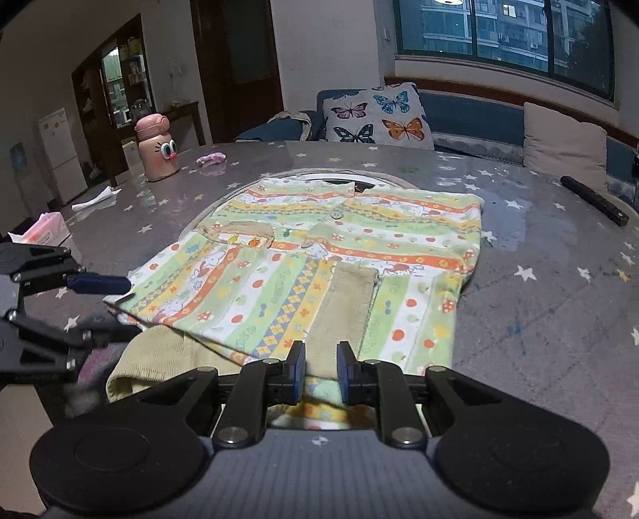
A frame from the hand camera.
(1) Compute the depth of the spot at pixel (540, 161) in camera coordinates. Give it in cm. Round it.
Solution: 123
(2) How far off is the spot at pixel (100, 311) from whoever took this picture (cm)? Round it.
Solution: 24
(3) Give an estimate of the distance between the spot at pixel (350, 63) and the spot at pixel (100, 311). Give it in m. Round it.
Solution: 2.12
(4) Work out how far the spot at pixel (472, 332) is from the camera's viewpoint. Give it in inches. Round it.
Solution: 8
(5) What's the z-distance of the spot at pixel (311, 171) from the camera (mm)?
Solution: 475
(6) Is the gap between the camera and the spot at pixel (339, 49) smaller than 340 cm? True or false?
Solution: True
